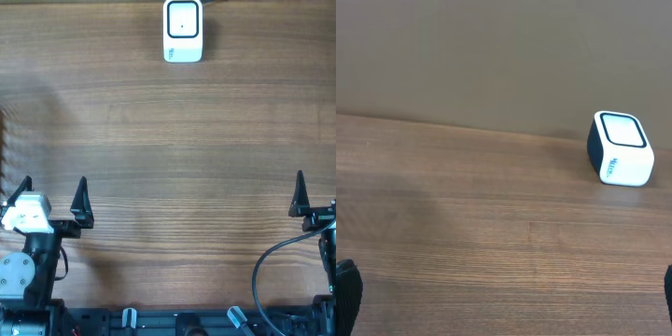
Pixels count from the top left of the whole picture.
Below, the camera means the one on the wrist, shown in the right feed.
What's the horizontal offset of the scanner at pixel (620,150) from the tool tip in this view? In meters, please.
0.168 m to the right
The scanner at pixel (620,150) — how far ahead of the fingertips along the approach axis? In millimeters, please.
383 mm
